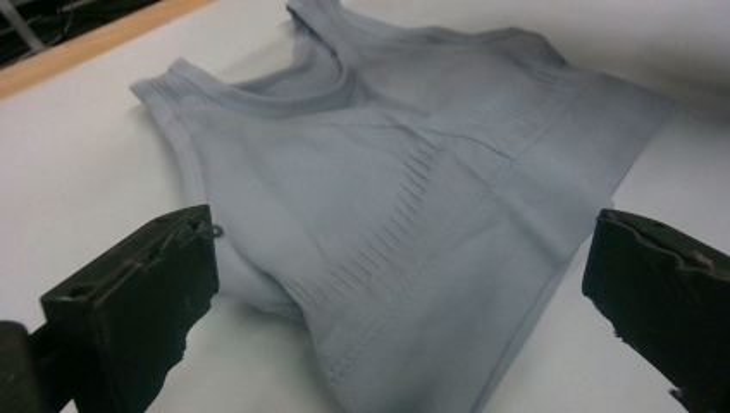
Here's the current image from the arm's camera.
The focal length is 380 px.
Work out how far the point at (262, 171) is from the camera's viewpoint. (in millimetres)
around 209 mm

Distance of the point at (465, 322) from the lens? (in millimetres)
around 177 mm

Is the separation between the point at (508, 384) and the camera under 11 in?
yes

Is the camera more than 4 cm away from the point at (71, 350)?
yes

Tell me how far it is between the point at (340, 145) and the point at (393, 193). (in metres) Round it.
around 0.05 m

